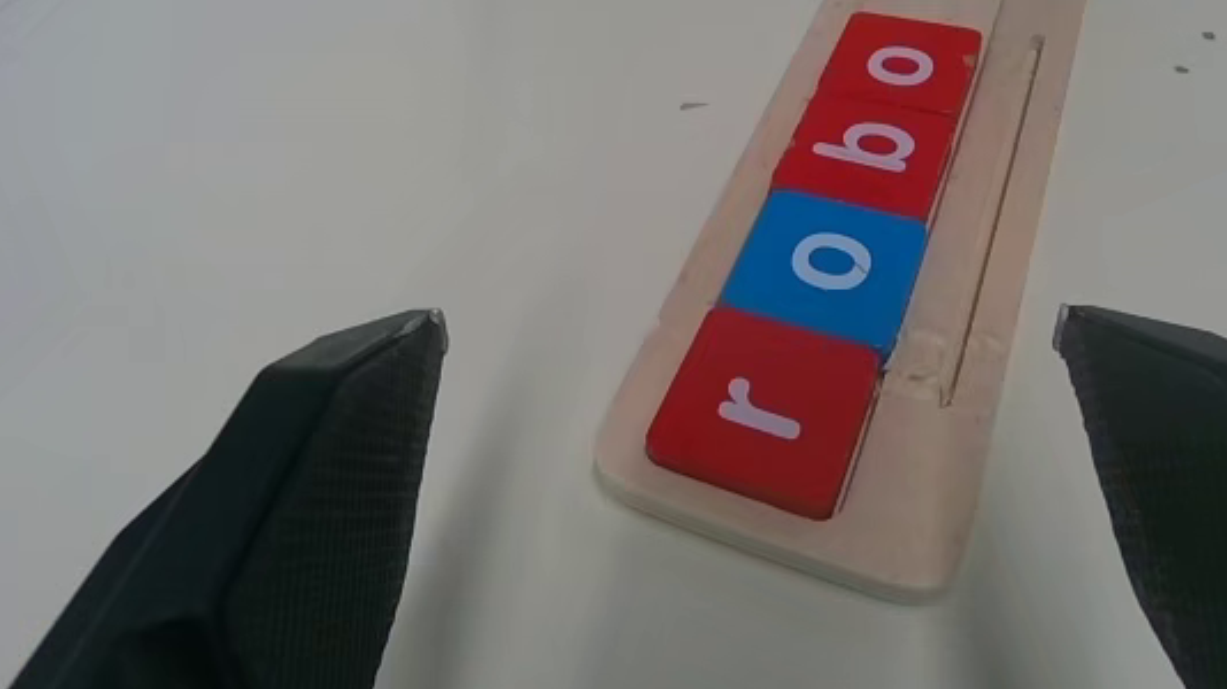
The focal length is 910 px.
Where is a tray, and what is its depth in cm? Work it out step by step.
Pixel: (1005, 267)
Endpoints: (716, 208), (1021, 295)
Span in pixels = √((1021 − 716)² + (295 − 208)²) = 317 px
Physical span ≈ 5.6 cm
Depth = focal length × physical span ÷ span in pixels = 910 × 5.6 ÷ 317 = 16.1 cm
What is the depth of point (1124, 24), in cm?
20.8
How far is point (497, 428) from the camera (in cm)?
14.9
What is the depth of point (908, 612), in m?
0.125
